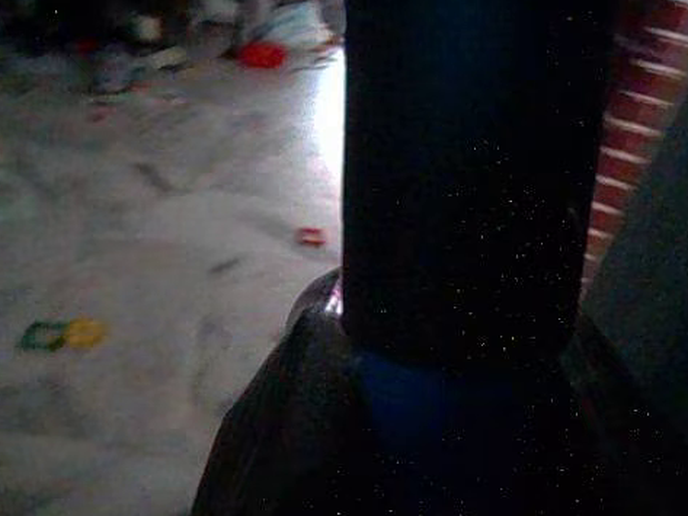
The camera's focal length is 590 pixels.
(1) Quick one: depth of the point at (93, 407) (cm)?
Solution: 100.1 cm
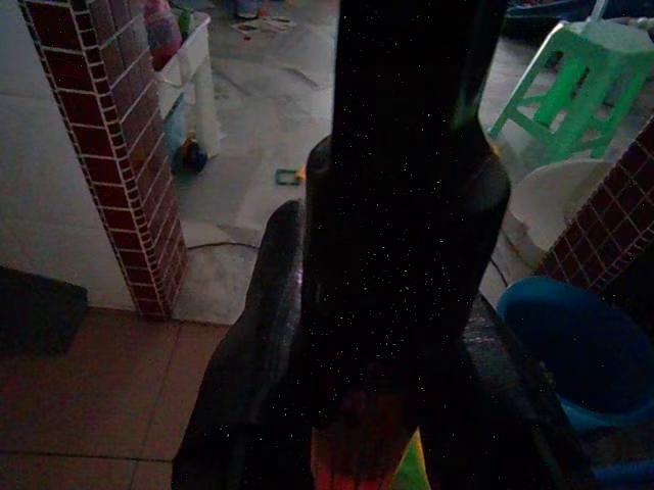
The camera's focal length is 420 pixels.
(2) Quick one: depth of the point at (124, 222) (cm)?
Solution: 66.3 cm
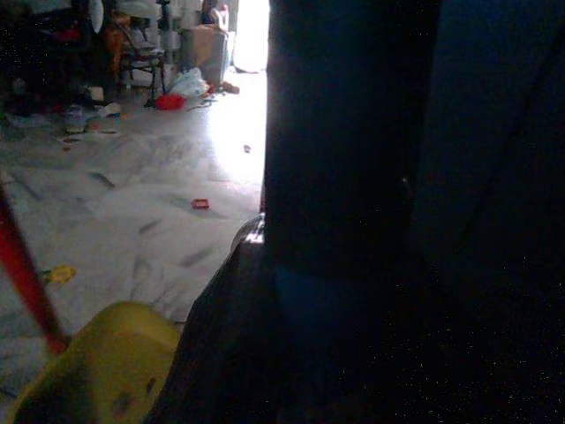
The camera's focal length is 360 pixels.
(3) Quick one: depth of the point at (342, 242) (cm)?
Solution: 6.0 cm
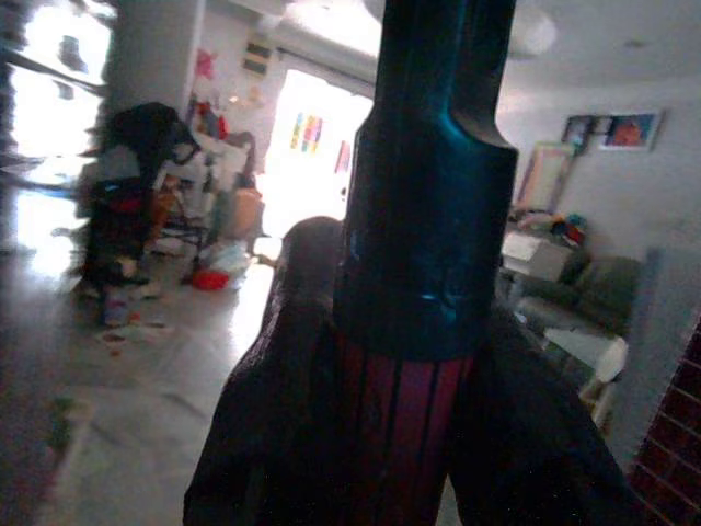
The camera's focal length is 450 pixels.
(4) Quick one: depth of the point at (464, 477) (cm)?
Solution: 6.2 cm
